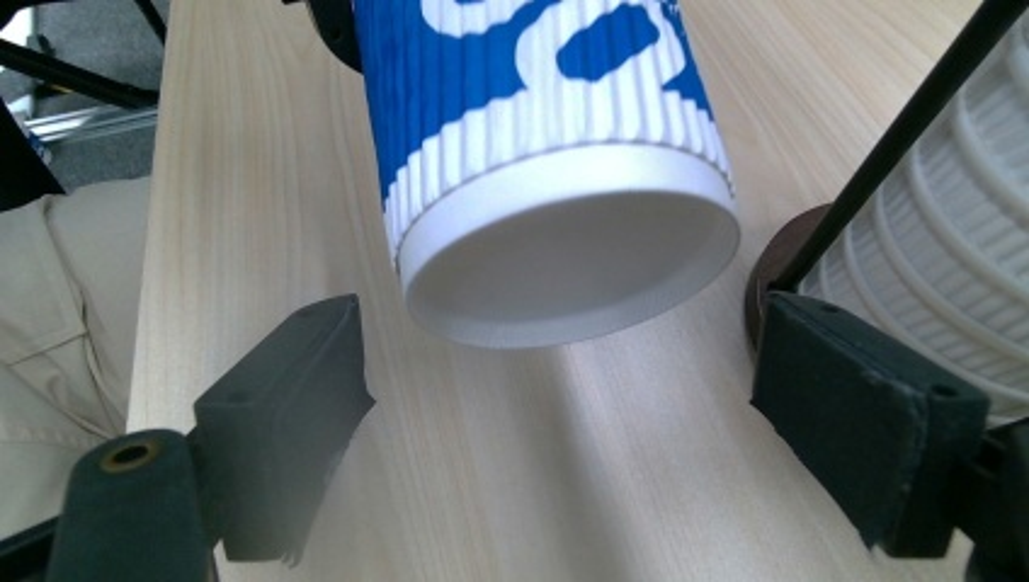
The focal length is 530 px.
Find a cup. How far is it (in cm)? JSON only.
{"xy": [559, 200], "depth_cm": 6.4}
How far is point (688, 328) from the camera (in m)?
0.186
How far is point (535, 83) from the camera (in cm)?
6.8
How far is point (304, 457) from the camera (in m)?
0.073
